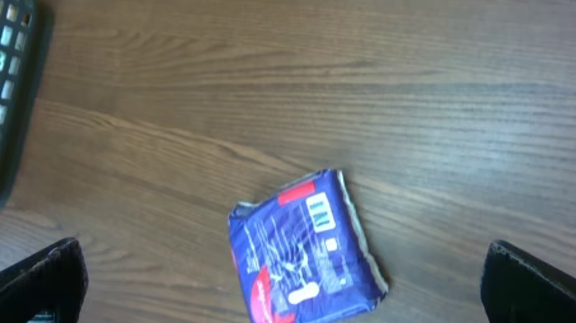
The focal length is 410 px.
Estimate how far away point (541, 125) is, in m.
0.373
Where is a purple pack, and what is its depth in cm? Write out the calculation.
Pixel: (312, 280)
Opposite edges: (241, 282), (362, 233)
Span in the image = sqrt((362 - 241)^2 + (282 - 233)^2) = 131 px
True span ≈ 12.5 cm
Depth = focal length * true span / span in the image = 410 * 12.5 / 131 = 39.1 cm
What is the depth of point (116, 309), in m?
0.511
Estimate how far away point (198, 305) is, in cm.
46.9
